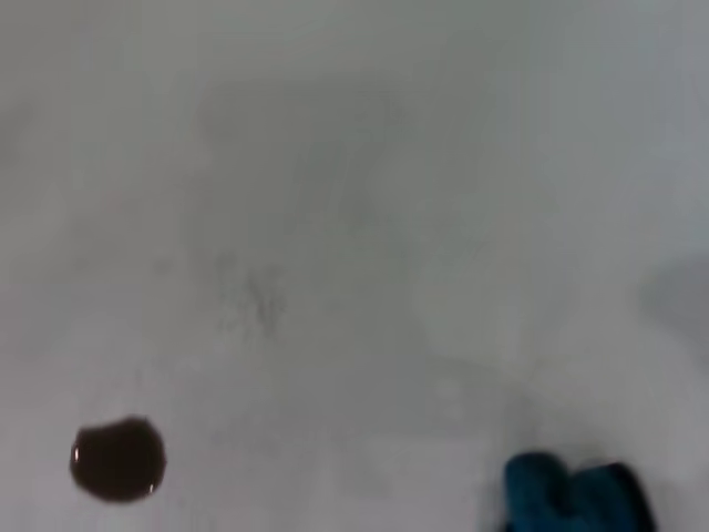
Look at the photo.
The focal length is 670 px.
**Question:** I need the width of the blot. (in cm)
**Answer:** 4.5 cm

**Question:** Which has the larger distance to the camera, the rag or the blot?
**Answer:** the blot

